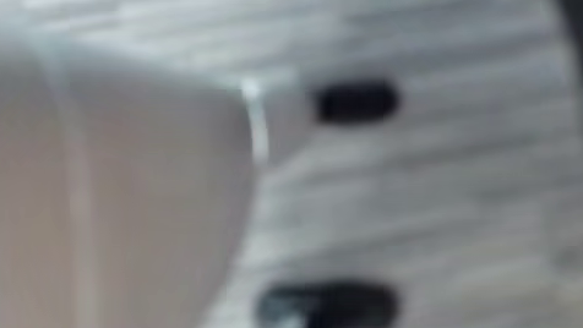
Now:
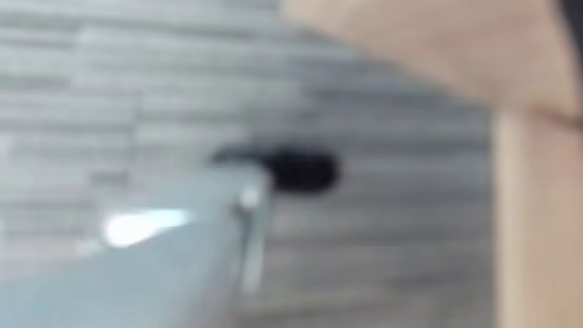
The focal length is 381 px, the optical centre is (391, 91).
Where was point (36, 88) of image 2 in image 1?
hidden
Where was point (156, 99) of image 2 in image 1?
[201, 58]
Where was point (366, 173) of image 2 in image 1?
[427, 89]
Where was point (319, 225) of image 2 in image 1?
[390, 152]
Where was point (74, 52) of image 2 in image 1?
[118, 30]
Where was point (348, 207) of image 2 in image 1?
[416, 128]
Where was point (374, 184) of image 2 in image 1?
[438, 99]
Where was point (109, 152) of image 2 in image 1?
hidden
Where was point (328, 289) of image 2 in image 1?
[417, 215]
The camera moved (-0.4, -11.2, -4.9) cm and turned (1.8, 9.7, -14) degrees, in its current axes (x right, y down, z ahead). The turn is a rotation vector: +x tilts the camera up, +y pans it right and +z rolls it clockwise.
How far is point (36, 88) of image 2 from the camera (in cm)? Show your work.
In image 1: hidden, so can't triangulate
Estimated depth ≈ 48.4 cm
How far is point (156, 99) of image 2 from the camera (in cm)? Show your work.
In image 1: (201, 58)
Lens distortion: small
With the camera's turn undone = (201, 58) rotated by (-1.8, -9.7, 14) degrees = (128, 9)
Parallax in y = 9 − 99 = -90 px
Pixels from centre = 9 − 91 = -82 px
Depth = (focal length × move down − pixels from centre × move ahead) ÷ parallax = (381 × (-11.2) − (-82) × (-4.9)) ÷ (-90) = (-4267.2 − 401.8) ÷ (-90) = -4669 ÷ (-90) = 51.9 cm
